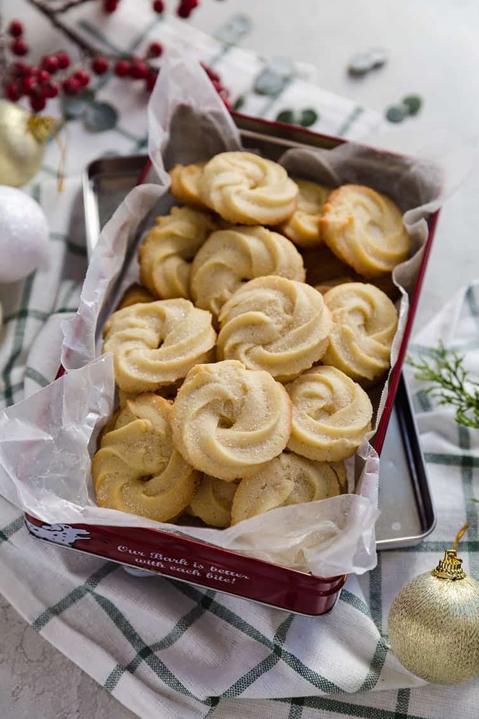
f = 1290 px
Compute the depth of the surface at <246, 356> in camera coordinates. In cm, please. Use a full sentence. The photo places the surface at <246, 356> at a depth of 59.5 centimetres.
From where this photo was taken, how far away is the sugar coated cookie near <143, 464>? In cm, please. Use a full sentence. By my estimate, the sugar coated cookie near <143, 464> is 57.9 centimetres from the camera.
Out of the surface at <446, 257> and the surface at <417, 555>, which one is the farther away? Use a full sentence. In terms of distance to the camera, between the surface at <446, 257> and the surface at <417, 555> the larger belongs to the surface at <446, 257>.
Which of the surface at <418, 348> and the red metal tin near <209, 555> is the camera farther from? Use a full sentence. When the surface at <418, 348> and the red metal tin near <209, 555> are compared by camera distance, the farther is the surface at <418, 348>.
Estimate the distance from the camera to the ornament hanging loop near <452, 561>. In cm, please. Use a full sentence. The ornament hanging loop near <452, 561> sits 59.0 centimetres from the camera.
What distance separates the ornament hanging loop near <452, 561> from the red metal tin near <209, 555>? In cm, please. Use a full sentence. The ornament hanging loop near <452, 561> and the red metal tin near <209, 555> are 11.5 centimetres apart.
